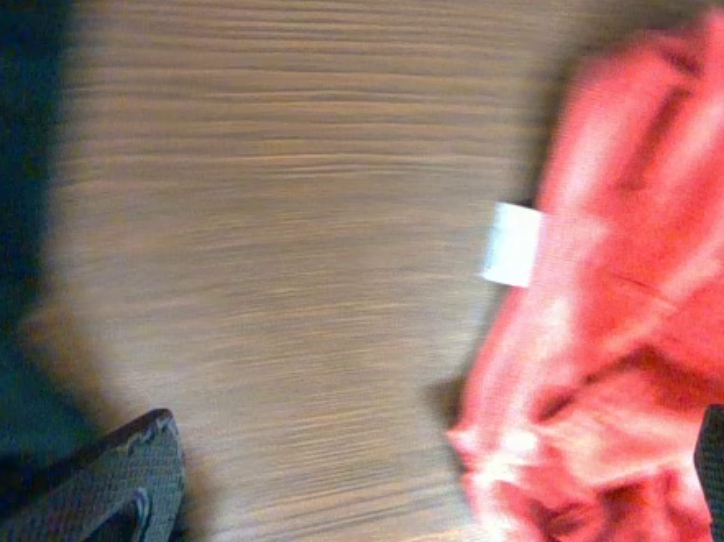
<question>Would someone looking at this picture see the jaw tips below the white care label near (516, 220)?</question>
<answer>yes</answer>
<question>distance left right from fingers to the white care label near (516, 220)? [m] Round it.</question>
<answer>right: 0.03 meters</answer>
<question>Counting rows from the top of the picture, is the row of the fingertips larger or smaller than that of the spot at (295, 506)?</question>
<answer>smaller</answer>
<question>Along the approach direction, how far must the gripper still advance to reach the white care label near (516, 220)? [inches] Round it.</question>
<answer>5 inches</answer>
